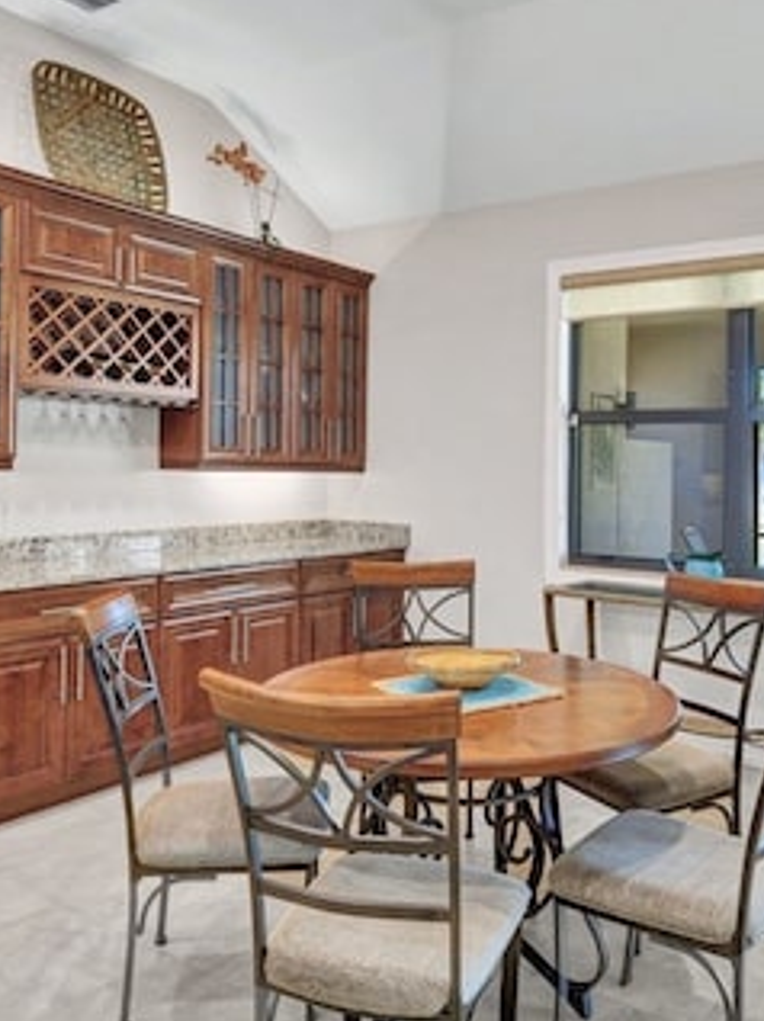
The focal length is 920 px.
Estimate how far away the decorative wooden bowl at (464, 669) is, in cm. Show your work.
Edge pixels: (411, 663), (518, 663)
Physical span ≈ 28.7 cm
Span in the image = 518 - 411 = 107 px
Depth = focal length * physical span / span in the image = 920 * 28.7 / 107 = 246.8 cm
